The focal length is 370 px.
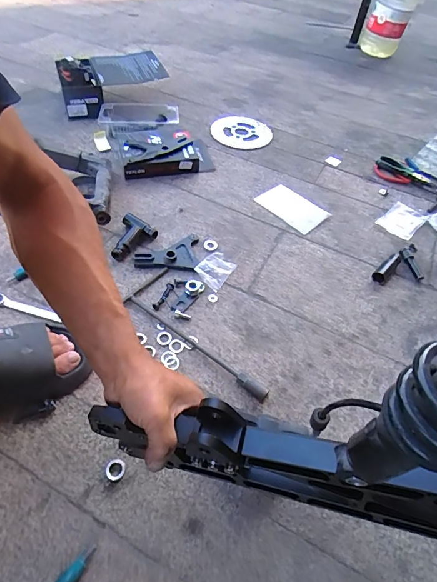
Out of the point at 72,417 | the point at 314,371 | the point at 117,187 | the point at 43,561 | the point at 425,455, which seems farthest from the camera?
the point at 117,187

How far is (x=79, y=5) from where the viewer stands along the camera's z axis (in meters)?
1.474

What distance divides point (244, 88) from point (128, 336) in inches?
42.82

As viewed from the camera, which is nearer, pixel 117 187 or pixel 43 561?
pixel 43 561

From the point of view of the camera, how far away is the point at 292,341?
62.3cm

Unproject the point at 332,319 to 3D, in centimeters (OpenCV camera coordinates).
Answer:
(20.0, 4.9, 66.0)

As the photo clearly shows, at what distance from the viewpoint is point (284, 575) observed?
0.438 metres

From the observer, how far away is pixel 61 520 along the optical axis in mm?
451

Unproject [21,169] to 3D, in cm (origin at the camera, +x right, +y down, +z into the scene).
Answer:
(-18.0, -11.2, 33.2)

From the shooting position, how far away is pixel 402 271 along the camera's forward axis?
29.06 inches

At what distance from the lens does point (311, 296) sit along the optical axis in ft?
2.249

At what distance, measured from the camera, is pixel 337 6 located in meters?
1.707

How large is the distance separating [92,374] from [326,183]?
2.244 feet

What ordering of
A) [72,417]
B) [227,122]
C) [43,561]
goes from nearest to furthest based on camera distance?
1. [43,561]
2. [72,417]
3. [227,122]

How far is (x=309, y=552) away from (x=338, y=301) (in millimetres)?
383

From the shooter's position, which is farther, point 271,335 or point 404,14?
point 404,14

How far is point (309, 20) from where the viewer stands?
1.617 meters

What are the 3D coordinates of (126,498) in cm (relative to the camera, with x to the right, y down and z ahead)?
(-11.2, 25.2, 46.9)

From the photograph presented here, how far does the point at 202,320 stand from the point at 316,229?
338 mm

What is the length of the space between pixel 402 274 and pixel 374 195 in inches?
9.58

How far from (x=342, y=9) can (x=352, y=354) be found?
1.838 m

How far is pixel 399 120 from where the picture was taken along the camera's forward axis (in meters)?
1.127

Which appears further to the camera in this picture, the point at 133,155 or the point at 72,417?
the point at 133,155
